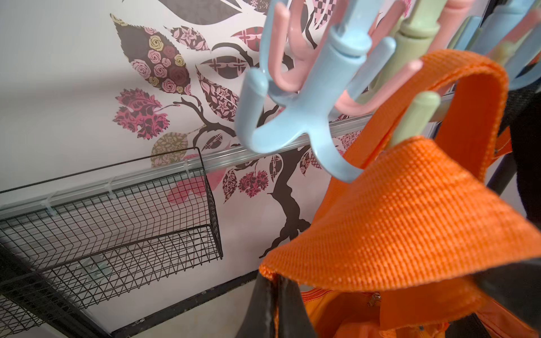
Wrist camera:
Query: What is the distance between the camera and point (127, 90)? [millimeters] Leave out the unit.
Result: 317
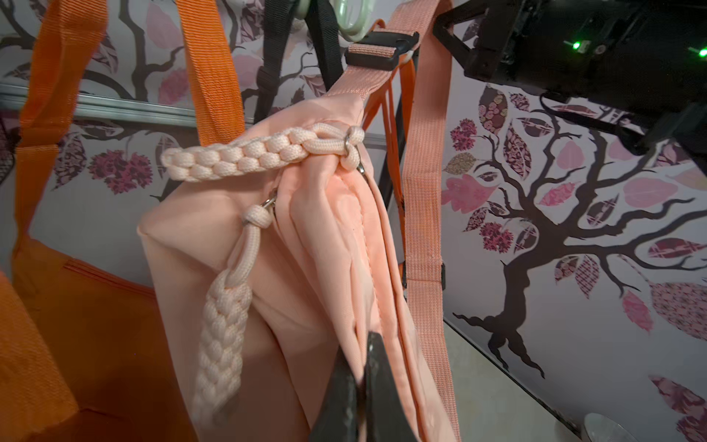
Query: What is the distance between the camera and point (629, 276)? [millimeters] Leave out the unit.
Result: 519
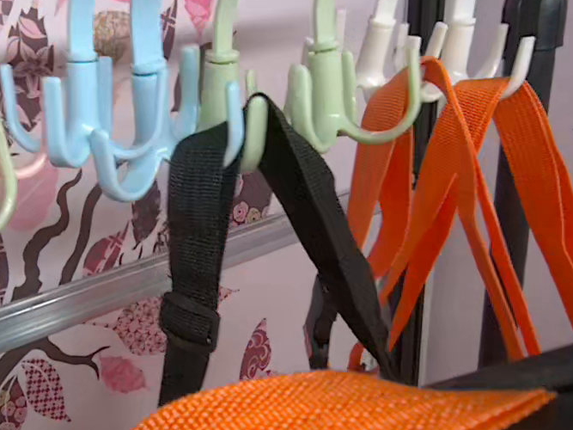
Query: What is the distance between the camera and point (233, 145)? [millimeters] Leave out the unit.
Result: 250
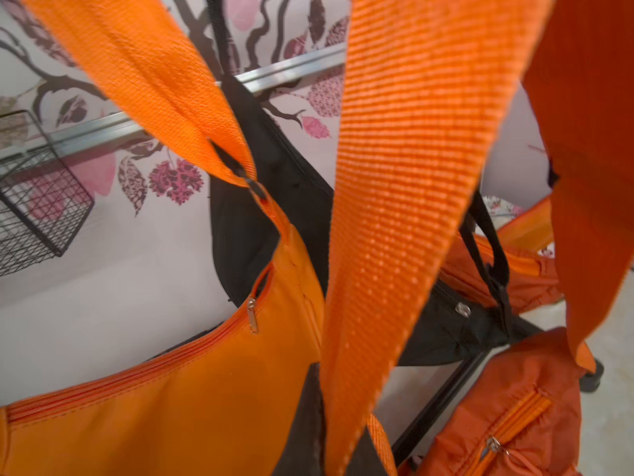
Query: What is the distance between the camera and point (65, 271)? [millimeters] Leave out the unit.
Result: 478
